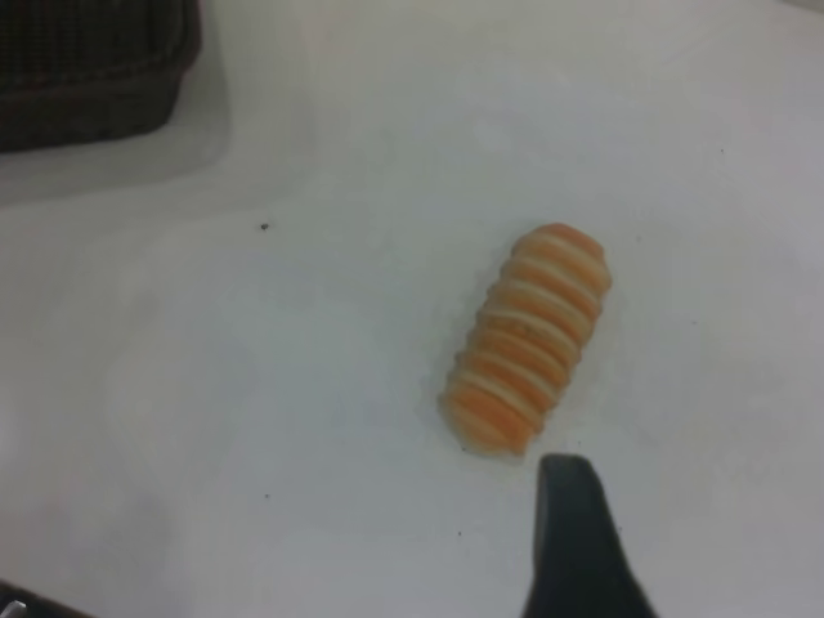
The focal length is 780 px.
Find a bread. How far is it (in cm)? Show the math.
Location: (527, 343)
Opposite edges: (476, 316), (575, 364)
Size in pixels = √((575 − 476)² + (364 − 316)²) = 110 px
Real size ≈ 6.1 cm
Distance = focal length × real size / size in pixels = 780 × 6.1 / 110 = 43.3 cm
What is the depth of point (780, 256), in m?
0.503
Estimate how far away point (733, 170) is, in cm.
53.1
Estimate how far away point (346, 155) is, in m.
0.524
